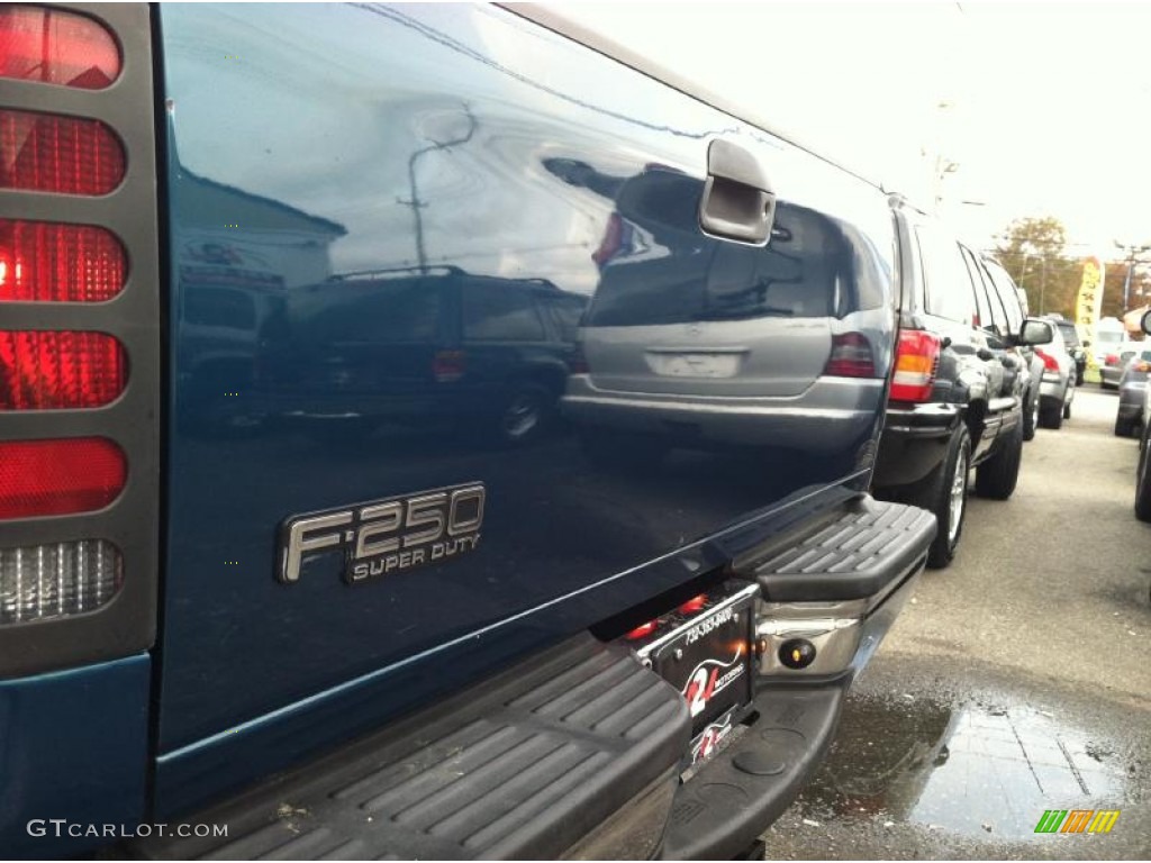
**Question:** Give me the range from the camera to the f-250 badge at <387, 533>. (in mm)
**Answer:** 1146 mm

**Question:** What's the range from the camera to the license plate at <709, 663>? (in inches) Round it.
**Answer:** 59 in

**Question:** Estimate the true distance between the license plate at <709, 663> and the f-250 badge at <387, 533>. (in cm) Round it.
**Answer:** 47 cm

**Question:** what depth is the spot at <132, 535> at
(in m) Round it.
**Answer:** 1.04 m

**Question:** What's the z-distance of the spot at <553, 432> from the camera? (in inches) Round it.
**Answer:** 50 in

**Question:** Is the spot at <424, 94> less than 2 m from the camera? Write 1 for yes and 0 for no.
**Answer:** 1

